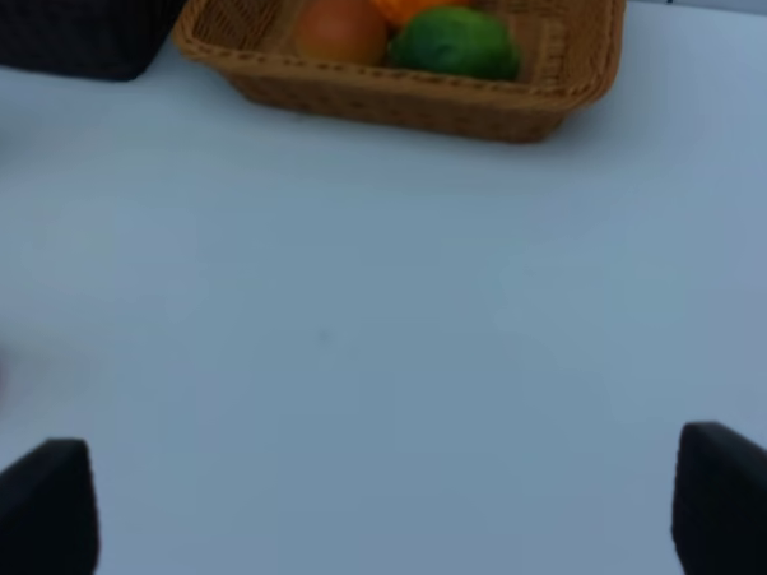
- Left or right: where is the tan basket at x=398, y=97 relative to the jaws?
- right
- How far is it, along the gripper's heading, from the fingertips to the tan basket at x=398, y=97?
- 42.1 centimeters
